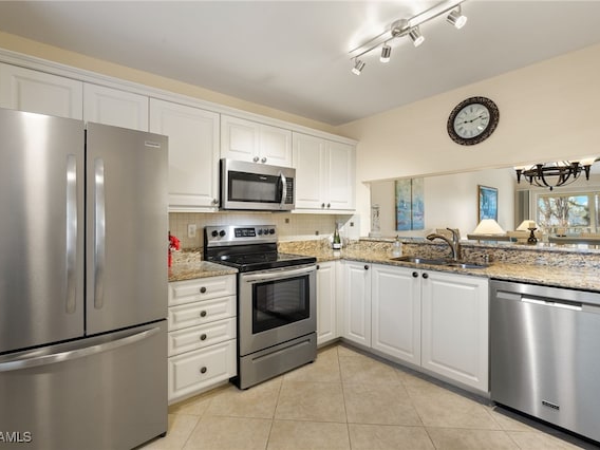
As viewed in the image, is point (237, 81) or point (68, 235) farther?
point (237, 81)

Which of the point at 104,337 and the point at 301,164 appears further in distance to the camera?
the point at 301,164

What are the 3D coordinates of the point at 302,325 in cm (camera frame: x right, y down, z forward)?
(2, 86, 263)

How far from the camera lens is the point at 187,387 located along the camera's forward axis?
6.68 feet

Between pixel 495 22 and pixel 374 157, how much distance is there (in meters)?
1.72

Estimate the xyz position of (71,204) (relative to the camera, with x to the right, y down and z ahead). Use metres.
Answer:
(-1.08, -0.10, 1.44)

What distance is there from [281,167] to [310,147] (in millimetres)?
503

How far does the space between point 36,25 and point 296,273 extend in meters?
2.34

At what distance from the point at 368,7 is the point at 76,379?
2.41 meters

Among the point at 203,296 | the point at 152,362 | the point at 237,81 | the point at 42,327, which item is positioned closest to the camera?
the point at 42,327

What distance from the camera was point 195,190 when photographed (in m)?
2.39

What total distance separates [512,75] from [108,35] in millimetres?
2891

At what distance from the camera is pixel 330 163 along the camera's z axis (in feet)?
11.1

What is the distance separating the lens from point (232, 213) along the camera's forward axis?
290cm

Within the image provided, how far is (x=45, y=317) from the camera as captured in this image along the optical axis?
4.54 feet

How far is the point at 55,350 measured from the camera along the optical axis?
1.41m

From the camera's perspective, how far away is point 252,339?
90.8 inches

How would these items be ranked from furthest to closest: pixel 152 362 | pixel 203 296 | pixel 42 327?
pixel 203 296, pixel 152 362, pixel 42 327

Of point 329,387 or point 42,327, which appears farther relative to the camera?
point 329,387

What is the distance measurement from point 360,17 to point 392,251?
2.13m

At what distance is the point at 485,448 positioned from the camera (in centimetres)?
170

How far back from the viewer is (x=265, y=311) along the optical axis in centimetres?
240

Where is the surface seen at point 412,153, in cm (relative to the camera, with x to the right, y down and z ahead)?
(112, -71, 309)
